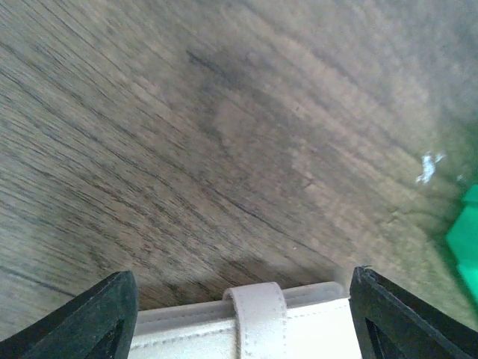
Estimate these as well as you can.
- How far off is the strap @ (259,303) from the hand's fingertips?
- 2.3 centimeters
